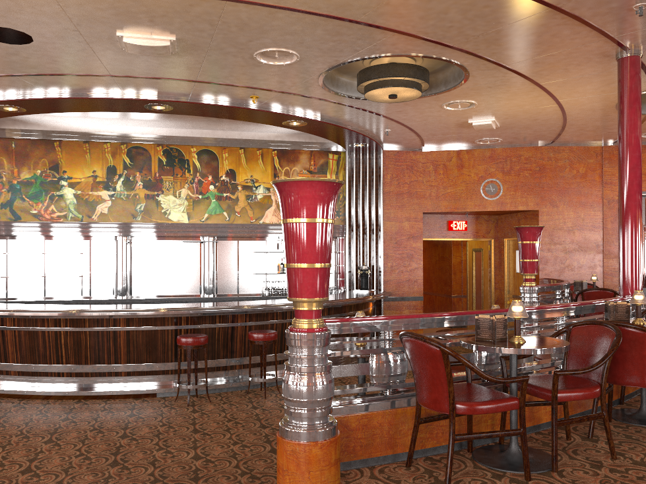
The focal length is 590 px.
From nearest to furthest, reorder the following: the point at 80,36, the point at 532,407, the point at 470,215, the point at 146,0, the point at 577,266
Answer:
the point at 532,407 < the point at 146,0 < the point at 80,36 < the point at 577,266 < the point at 470,215

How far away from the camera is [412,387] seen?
392 centimetres

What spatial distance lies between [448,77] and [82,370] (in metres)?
5.49

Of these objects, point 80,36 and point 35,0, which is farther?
point 80,36

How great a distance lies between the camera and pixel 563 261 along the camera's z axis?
10.1 meters

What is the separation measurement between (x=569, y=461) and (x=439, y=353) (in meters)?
1.20

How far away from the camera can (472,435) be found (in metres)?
3.12

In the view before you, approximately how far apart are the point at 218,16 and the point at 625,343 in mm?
3906

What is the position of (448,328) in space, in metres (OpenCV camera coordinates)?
(2.90, 1.99, 13.47)

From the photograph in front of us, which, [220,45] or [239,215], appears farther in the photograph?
[239,215]

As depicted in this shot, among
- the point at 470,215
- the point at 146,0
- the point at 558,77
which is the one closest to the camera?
the point at 146,0

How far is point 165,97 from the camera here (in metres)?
7.16

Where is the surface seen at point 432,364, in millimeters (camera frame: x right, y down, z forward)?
(589, 662, 3131)

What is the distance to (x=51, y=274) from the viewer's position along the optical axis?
379 inches

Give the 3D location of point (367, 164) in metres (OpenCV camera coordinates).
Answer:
(0.80, -1.38, 10.44)

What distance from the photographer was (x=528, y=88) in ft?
22.6

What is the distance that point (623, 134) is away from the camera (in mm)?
5613

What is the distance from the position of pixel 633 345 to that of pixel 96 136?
8511mm

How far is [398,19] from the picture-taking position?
16.0 ft

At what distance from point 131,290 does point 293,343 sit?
7596 millimetres

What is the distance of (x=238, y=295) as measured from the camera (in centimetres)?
1029

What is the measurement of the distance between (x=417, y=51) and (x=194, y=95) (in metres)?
2.88

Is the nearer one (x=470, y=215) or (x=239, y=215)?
(x=239, y=215)
